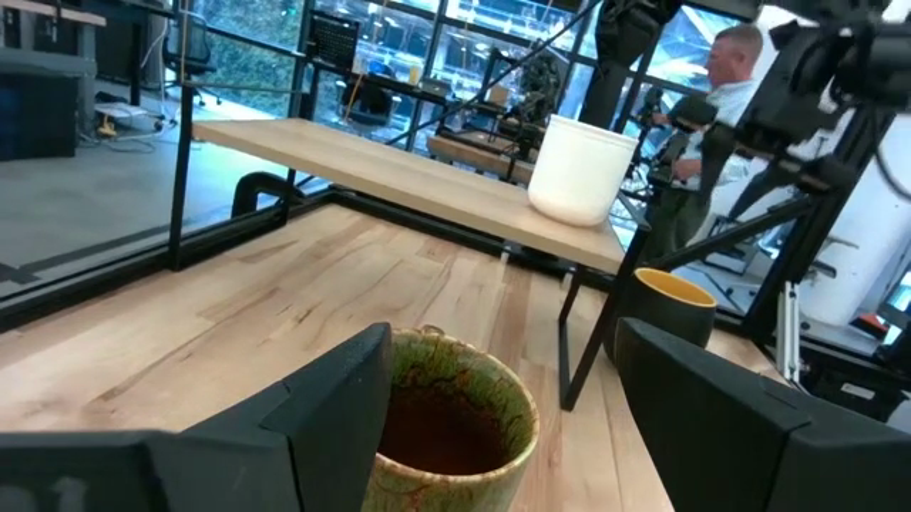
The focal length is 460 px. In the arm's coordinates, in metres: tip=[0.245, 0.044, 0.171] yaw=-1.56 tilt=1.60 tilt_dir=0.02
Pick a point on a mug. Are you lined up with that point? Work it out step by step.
Mug: at (444, 425)
Going straight down, the gripper lands: below the image
Offset right in the image ≈ 0.013 m
Offset up in the image ≈ 0.113 m
Image right, in the arm's axes = (cos(yaw), sin(yaw)) = (cos(-1.56), sin(-1.56)) = (0.011, -1.000)
Image up, in the arm's axes = (-sin(yaw), cos(yaw)) = (1.000, 0.011)
Move = offset right * image right + offset up * image up = 0.013 * (0.011, -1.000) + 0.113 * (1.000, 0.011) = (0.113, -0.012) m
New position = tip + move = (0.245, 0.044) + (0.113, -0.012) = (0.358, 0.032) m
Length of the move = sqrt(0.113^2 + (-0.012)^2) = 0.114 m
Lined up (within 0.02 m)? 0.114 >= 0.02, so no
